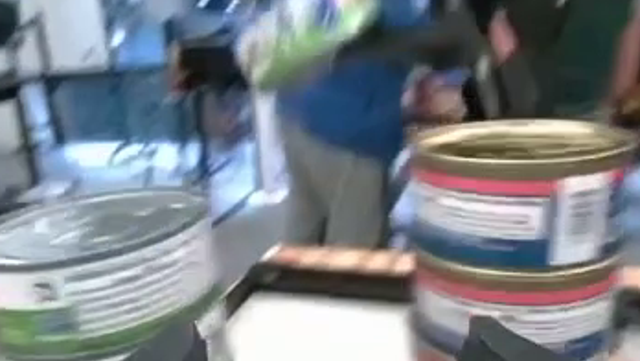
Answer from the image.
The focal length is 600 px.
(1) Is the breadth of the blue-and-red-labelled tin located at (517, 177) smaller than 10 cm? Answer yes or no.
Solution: Yes
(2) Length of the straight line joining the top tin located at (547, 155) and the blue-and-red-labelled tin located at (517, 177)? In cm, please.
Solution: 1.5
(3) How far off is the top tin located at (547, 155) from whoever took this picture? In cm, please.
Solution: 20.7
